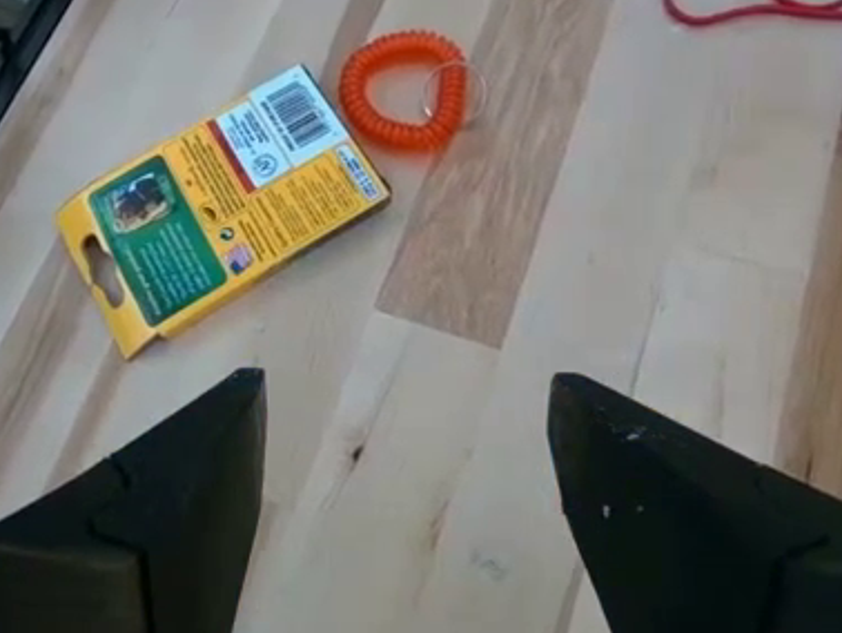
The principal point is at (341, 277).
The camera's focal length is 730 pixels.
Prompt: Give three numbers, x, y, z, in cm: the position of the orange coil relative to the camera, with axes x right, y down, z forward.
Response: (2.2, -9.0, 28.9)

